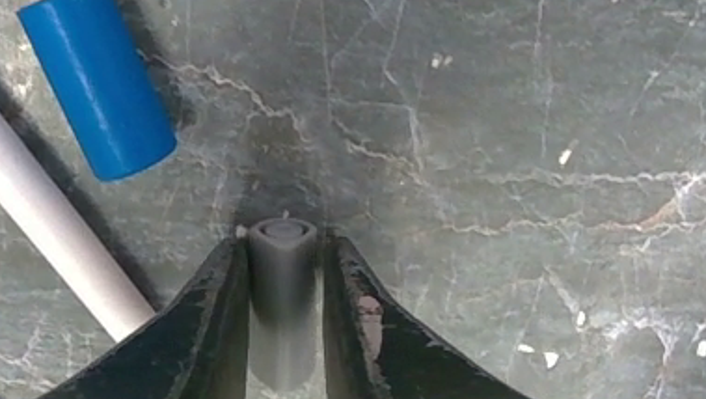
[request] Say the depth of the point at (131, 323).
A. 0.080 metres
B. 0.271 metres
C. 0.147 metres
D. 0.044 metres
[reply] C
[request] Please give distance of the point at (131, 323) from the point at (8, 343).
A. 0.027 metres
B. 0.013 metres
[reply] A
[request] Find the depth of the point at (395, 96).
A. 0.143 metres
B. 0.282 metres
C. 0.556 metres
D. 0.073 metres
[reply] A
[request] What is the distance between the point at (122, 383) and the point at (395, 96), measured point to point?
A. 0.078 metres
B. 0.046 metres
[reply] A
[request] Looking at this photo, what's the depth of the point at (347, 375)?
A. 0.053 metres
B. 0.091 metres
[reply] B
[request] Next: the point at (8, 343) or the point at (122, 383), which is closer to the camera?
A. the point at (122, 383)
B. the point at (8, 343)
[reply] A
